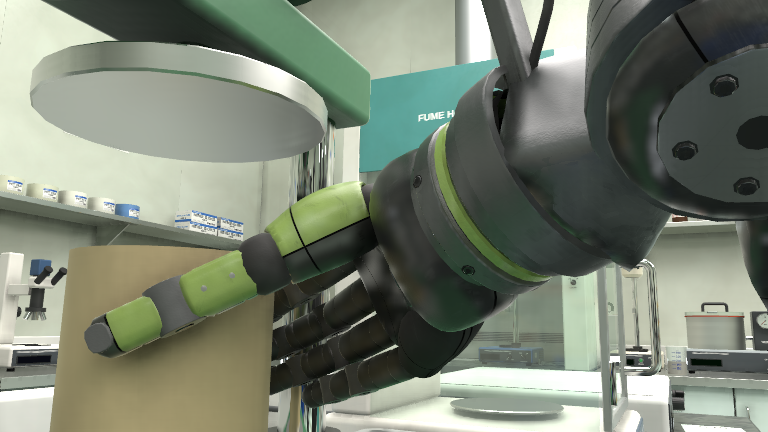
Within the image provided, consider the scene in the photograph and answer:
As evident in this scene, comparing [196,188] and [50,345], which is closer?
[50,345]

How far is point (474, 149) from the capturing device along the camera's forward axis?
160mm

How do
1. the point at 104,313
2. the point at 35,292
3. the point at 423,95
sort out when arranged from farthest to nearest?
the point at 423,95
the point at 35,292
the point at 104,313

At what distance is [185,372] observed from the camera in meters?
0.228

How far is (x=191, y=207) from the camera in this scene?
12.224 feet

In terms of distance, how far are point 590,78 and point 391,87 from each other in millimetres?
3087

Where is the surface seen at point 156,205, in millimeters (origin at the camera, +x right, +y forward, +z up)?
(-1296, 3470, 60)

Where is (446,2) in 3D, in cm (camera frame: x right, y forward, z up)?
(41.1, 401.0, 140.5)

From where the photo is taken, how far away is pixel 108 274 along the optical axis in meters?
0.232

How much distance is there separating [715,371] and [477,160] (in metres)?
2.765

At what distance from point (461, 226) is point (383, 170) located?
55mm

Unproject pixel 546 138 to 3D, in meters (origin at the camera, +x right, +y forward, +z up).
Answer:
(0.040, 0.151, 0.019)

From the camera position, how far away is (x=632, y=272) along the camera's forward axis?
2744 mm

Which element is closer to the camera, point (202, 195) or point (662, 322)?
point (662, 322)

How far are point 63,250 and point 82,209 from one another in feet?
1.083

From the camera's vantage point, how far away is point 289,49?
12.38 inches

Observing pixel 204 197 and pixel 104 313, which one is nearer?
pixel 104 313

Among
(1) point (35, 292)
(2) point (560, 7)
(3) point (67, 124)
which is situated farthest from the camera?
(2) point (560, 7)

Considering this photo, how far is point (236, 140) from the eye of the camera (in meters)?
0.306

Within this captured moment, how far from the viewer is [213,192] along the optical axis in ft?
12.849

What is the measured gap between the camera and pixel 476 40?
336.0 centimetres

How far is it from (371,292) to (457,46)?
10.973 ft

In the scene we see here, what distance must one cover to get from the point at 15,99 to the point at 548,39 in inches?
112.59
